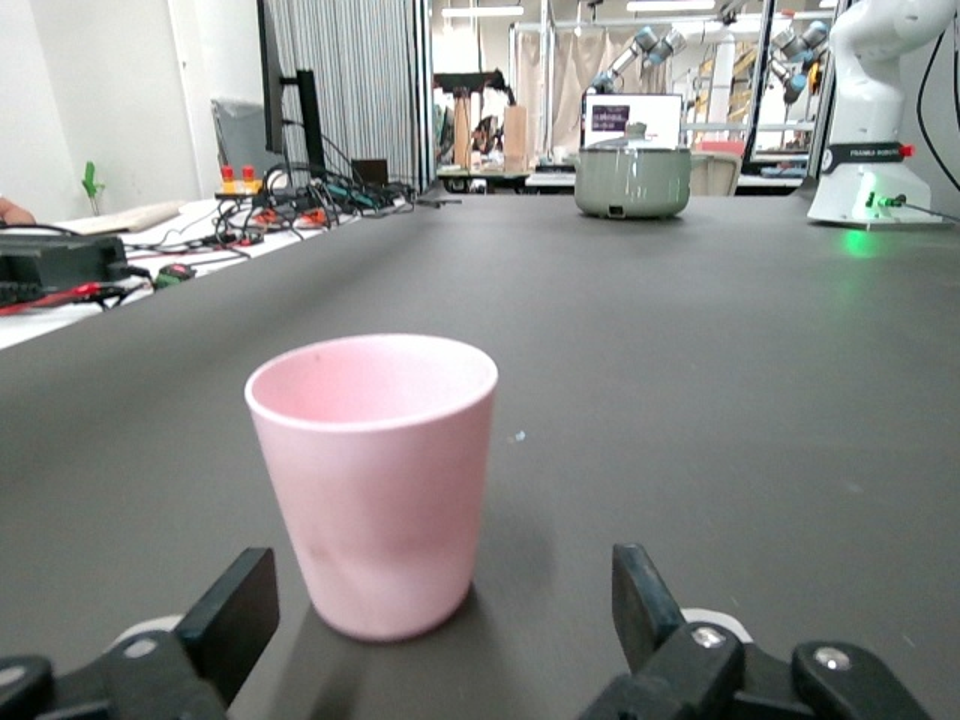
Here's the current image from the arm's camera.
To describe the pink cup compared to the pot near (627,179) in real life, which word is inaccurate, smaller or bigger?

Bigger.

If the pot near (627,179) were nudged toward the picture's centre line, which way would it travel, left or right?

Left.

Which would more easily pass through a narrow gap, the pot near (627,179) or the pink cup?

The pink cup.

